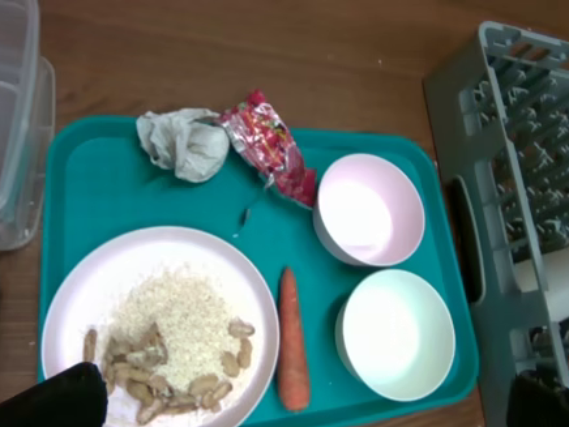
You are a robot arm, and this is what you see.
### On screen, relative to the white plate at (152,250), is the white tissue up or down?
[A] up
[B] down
[A] up

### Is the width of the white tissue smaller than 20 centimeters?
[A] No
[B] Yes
[B] Yes

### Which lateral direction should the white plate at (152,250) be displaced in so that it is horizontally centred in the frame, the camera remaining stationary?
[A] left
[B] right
[B] right

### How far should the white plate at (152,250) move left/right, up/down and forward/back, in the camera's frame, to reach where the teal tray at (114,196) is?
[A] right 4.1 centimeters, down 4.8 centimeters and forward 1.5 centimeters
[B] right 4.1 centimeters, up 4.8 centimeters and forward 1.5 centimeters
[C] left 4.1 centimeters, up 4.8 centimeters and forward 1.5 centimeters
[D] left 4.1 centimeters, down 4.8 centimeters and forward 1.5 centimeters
[C] left 4.1 centimeters, up 4.8 centimeters and forward 1.5 centimeters

